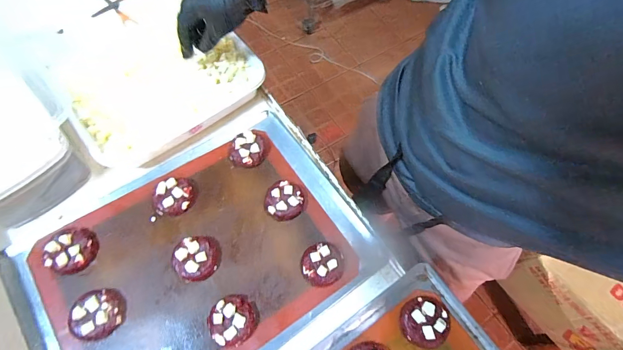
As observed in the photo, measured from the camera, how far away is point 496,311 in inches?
49.25

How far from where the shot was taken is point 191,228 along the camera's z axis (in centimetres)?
51.3

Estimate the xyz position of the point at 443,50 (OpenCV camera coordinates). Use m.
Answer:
(0.130, -0.123, 0.333)

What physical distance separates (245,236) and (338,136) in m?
1.09

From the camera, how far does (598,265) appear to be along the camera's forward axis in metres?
0.26

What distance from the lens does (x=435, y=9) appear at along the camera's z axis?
1933mm

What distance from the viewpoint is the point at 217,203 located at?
531 millimetres

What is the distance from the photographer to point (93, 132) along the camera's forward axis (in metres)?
0.54

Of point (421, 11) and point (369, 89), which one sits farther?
point (421, 11)

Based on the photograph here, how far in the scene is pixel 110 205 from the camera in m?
0.52

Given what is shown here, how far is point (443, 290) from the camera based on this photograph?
19.20 inches

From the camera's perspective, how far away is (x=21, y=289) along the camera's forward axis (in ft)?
1.55

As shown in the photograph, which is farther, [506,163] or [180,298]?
[180,298]

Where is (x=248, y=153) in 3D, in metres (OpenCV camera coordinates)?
(-0.103, -0.036, 0.550)

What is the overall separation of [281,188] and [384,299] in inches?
8.77

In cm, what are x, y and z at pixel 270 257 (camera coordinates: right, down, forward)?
(-6.2, 12.4, 51.1)

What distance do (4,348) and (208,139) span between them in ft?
1.29

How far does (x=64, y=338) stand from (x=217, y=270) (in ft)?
0.70

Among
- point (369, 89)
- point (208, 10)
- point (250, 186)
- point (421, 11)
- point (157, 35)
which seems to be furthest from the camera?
point (421, 11)

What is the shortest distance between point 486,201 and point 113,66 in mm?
649

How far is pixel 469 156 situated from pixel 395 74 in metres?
0.26

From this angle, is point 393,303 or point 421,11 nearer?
point 393,303

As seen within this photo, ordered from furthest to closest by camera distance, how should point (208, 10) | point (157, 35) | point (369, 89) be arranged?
point (369, 89) → point (157, 35) → point (208, 10)
